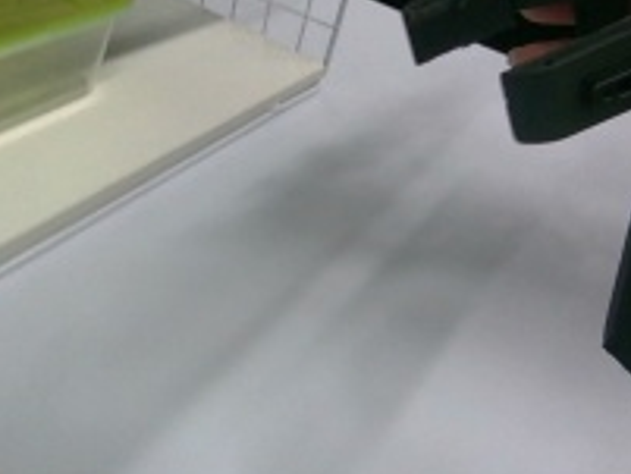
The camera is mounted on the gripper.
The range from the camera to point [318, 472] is 21.9 centimetres.
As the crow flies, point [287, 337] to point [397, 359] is 4.2 centimetres.
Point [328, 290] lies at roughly 28.3 centimetres from the camera.
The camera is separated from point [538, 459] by 24.9 centimetres.
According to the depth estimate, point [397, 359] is 26.5 centimetres from the camera.
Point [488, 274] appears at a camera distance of 32.2 centimetres.
